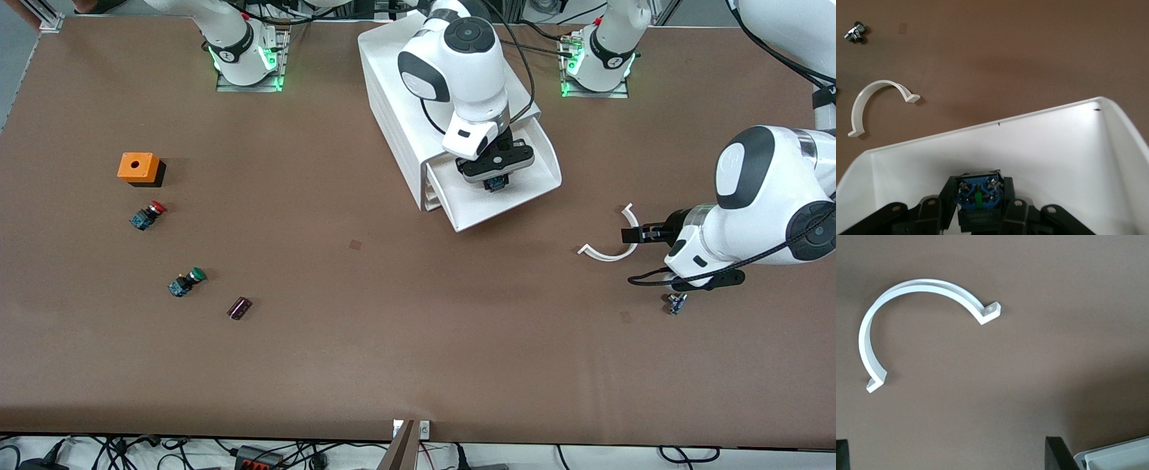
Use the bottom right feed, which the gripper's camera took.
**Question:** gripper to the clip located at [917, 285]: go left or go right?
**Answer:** left

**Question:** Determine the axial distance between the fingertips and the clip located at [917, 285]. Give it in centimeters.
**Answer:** 20.9 cm

